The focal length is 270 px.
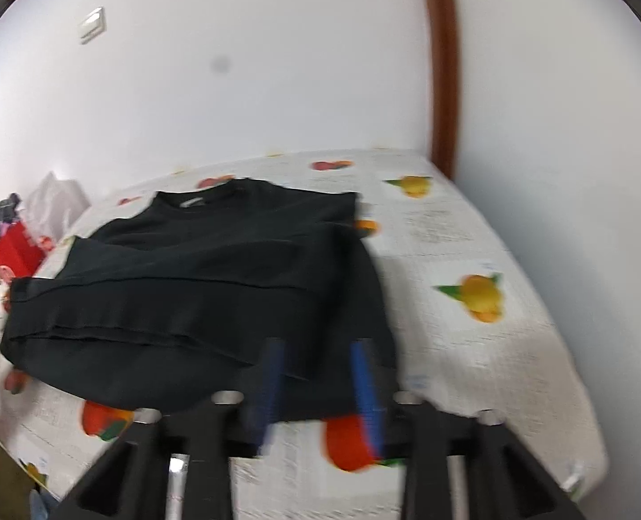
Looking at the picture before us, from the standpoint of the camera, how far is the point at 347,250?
0.225 metres

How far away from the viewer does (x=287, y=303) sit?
0.606ft

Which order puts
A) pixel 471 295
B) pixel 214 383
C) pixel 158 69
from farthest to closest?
1. pixel 158 69
2. pixel 471 295
3. pixel 214 383

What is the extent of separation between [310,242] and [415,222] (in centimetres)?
18.7

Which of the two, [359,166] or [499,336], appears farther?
[359,166]

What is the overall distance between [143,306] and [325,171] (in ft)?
1.278

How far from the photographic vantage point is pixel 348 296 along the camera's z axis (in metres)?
0.196

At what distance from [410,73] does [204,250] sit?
0.553 metres

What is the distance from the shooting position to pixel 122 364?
0.196 m

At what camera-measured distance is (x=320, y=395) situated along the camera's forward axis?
16.3cm

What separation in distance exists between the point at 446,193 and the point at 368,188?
0.127m

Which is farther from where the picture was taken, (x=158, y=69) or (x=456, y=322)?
(x=158, y=69)

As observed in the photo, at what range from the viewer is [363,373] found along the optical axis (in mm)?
88

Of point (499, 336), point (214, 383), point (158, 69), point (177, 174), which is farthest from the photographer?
point (177, 174)

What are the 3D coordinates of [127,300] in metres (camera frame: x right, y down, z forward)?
(-0.184, 0.036, 0.215)

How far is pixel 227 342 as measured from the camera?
178mm

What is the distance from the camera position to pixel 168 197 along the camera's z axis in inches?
17.19

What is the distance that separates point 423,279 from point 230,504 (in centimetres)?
26.3

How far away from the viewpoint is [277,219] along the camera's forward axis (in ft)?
1.158

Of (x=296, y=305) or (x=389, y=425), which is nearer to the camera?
(x=389, y=425)

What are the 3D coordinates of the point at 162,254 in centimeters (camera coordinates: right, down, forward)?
(-15.6, -0.7, 24.2)

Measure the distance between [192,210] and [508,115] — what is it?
1.776ft

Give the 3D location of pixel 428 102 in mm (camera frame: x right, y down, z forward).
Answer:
(241, -357, 514)
